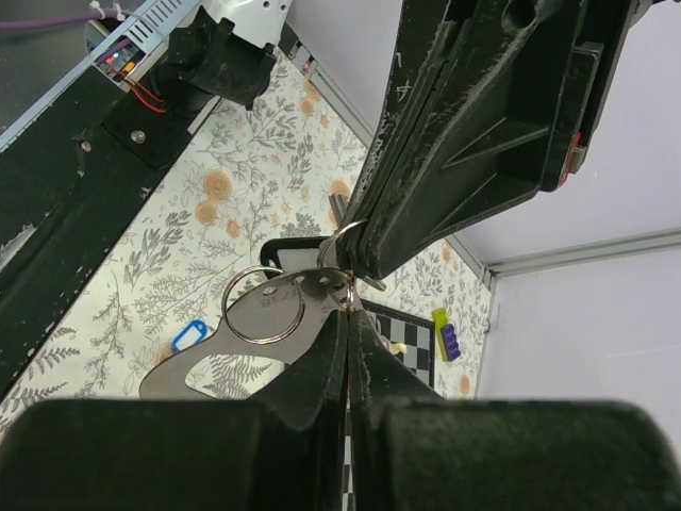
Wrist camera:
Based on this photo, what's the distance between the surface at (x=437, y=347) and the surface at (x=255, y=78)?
~0.57 m
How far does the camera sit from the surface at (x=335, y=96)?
~0.77 m
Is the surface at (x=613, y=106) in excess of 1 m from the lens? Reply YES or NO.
NO
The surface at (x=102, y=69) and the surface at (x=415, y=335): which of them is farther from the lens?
The surface at (x=415, y=335)
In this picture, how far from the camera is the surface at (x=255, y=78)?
~0.47 m
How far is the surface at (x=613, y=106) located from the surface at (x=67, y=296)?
~0.77 m
